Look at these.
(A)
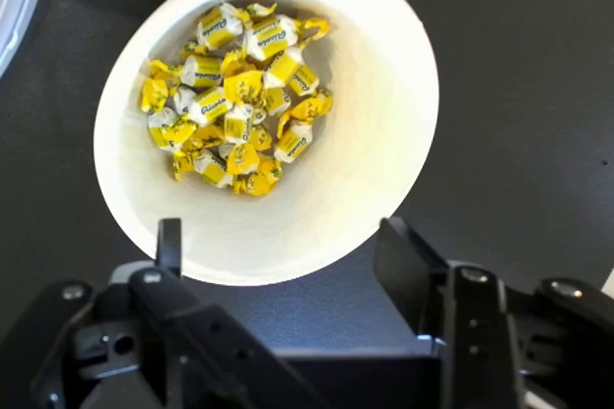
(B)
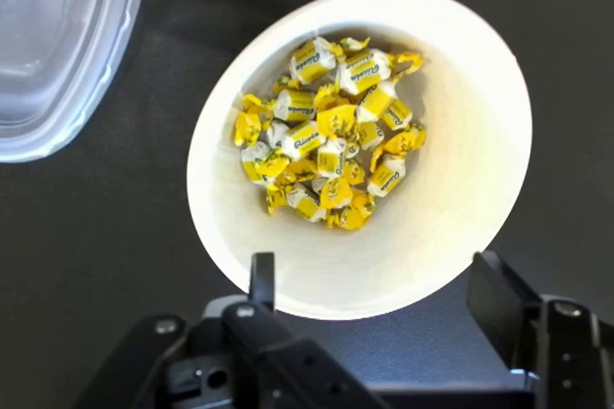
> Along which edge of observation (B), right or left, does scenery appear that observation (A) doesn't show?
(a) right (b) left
b
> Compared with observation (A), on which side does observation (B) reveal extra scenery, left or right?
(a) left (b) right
a
